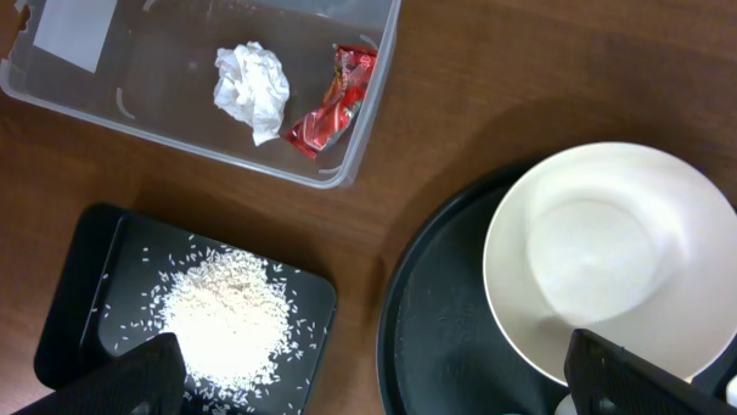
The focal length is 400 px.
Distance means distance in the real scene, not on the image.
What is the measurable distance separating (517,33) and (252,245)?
338mm

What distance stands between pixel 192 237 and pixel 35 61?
21.0 centimetres

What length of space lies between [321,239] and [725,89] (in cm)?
40.5

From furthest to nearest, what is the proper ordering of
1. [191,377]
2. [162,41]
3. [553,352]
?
[162,41] → [191,377] → [553,352]

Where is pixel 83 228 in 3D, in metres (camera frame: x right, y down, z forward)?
(-0.280, 0.020, 0.391)

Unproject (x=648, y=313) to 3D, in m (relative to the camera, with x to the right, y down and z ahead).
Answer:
(0.247, 0.093, 0.338)

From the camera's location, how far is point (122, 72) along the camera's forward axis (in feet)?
1.429

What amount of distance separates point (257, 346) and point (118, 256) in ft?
0.582

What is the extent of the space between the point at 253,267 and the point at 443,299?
0.620 feet

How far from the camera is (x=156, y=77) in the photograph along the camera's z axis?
0.430 m

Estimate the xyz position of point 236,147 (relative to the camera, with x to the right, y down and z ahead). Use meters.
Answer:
(-0.136, -0.062, 0.413)

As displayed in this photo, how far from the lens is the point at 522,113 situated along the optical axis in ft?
1.241

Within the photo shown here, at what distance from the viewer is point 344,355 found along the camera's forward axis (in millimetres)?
383

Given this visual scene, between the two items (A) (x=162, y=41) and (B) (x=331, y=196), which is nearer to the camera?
(B) (x=331, y=196)

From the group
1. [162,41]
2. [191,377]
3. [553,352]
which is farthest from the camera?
[162,41]

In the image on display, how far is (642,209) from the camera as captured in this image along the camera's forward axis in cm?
34.5

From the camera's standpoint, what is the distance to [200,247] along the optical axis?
0.404 metres

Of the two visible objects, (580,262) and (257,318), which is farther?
(257,318)

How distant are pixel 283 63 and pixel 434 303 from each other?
28.5 centimetres

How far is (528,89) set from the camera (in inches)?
14.94

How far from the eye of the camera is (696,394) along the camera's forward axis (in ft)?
0.201

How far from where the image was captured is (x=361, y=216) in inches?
15.41

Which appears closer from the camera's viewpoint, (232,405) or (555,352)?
(555,352)
